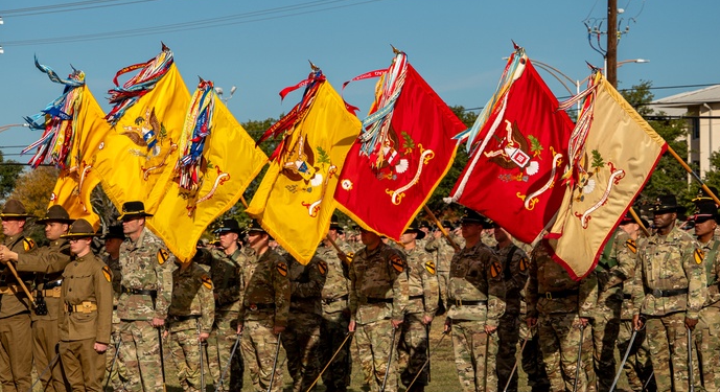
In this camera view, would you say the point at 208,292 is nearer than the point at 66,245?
No

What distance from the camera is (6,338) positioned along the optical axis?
12.4 metres

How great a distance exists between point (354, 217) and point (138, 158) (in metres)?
3.36

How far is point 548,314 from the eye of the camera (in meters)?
13.8

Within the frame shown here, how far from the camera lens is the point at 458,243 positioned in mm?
24944

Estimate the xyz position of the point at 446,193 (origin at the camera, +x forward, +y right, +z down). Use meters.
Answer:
(61.61, 4.27, -0.10)

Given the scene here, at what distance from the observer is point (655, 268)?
521 inches

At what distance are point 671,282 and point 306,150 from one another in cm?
449

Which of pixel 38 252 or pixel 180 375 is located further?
pixel 180 375

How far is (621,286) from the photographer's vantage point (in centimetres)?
1451

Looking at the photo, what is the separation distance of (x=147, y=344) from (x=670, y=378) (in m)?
5.54

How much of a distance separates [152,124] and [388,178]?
3466 mm

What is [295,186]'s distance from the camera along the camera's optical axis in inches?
577

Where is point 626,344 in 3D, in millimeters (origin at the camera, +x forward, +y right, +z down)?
(15419, 3272, 1824)

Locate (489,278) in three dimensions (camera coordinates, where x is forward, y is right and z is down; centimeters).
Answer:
(1399, 145, 92)

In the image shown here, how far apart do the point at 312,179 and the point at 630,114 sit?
3748mm

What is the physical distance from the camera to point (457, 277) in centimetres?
1420

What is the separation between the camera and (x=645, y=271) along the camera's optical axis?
13309 mm

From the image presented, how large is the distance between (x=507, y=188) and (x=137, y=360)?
14.5ft

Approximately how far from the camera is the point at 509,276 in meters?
14.6

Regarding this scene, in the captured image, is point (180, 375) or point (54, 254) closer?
point (54, 254)
